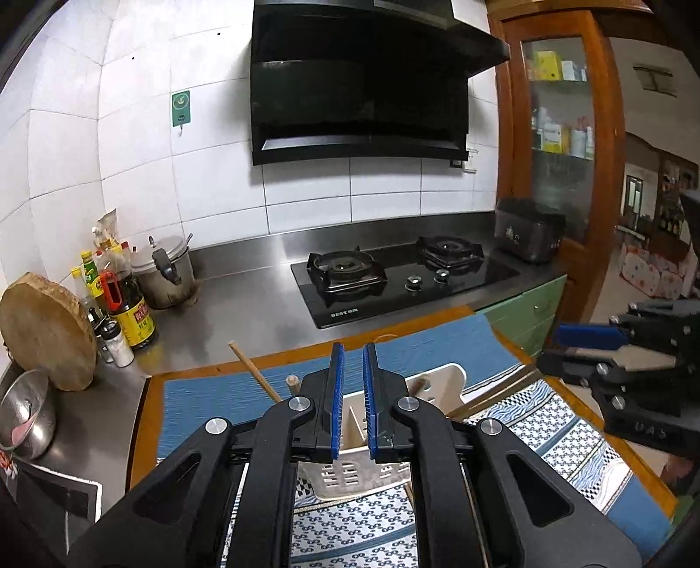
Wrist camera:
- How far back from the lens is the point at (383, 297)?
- 76cm
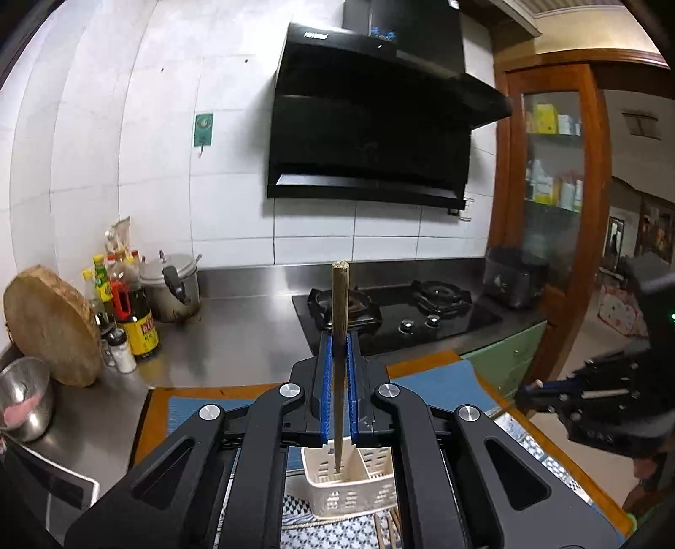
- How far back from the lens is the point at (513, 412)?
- 42cm
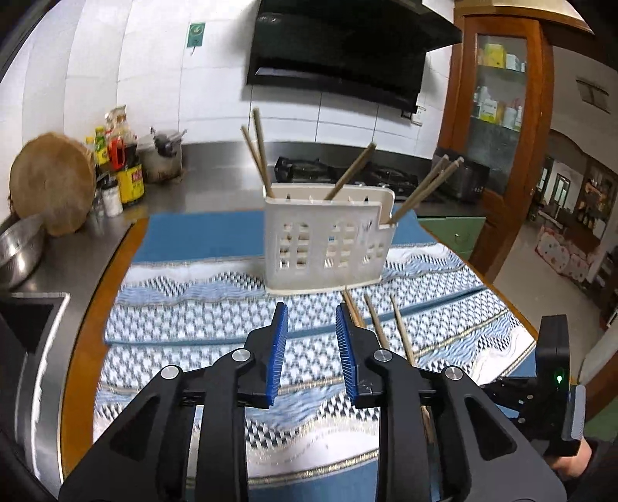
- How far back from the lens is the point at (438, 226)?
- 91cm
